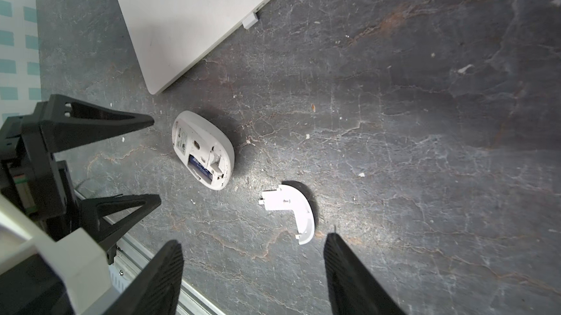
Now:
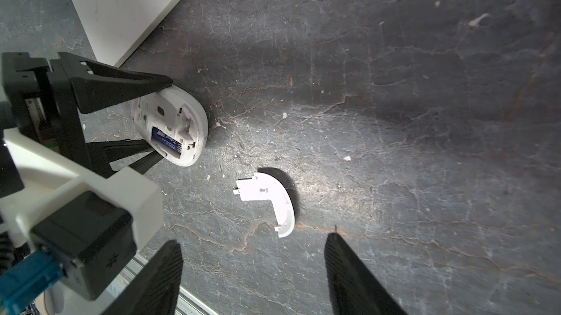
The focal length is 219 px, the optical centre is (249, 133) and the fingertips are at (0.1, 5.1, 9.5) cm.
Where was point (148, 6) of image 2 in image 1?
[197, 41]
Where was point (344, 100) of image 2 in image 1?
[359, 126]
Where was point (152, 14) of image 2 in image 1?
[199, 49]
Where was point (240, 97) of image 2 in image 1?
[269, 119]
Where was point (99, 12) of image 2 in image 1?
[153, 45]
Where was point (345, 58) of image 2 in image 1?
[360, 92]
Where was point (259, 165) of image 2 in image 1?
[284, 178]
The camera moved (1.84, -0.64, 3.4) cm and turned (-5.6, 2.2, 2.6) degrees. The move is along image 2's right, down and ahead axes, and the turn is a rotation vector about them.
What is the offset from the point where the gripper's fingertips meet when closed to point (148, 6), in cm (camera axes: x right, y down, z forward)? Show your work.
Same point in image 1: (197, 41)
Lens distortion: small
With the camera's turn undone = (197, 41) rotated by (5.6, -2.2, -2.6) degrees = (180, 16)
Shift in x = 180 - 148 = 32 px
Pixels from centre = 180 - 249 = -69 px
Depth = (focal length * move right - pixels from centre * move ahead) / shift = (219 * 1.84 - (-69) * 3.4) / 32 = (402.96 - (-234.6)) / 32 = 637.56 / 32 = 19.9 cm
Right of the camera: about -9.1 cm
Down from the camera: about -10.8 cm
From the fingertips = (right, down, depth) - fingertips = (-9.1, -10.8, 19.9) - (0.1, 5.1, 9.5) = (-9.2, -15.9, 10.4) cm
Would closing now pinch that exact spot? no
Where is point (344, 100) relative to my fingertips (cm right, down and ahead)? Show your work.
Same point in image 1: (359, 126)
Lens distortion: small
With the camera's turn undone = (359, 126) rotated by (5.6, -2.2, -2.6) degrees = (349, 100)
Shift in x = 349 - 344 = 5 px, too small to triangulate
Depth: about 14.7 cm
Right of the camera = (x - centre x) * depth / focal length = (344 - 249) * 14.7 / 219 = 6.4 cm
Down from the camera = (y - centre y) * depth / focal length = (100 - 133) * 14.7 / 219 = -2.2 cm
From the fingertips = (right, down, depth) - fingertips = (6.4, -2.2, 14.7) - (0.1, 5.1, 9.5) = (6.3, -7.3, 5.2) cm
Would closing now pinch that exact spot? no
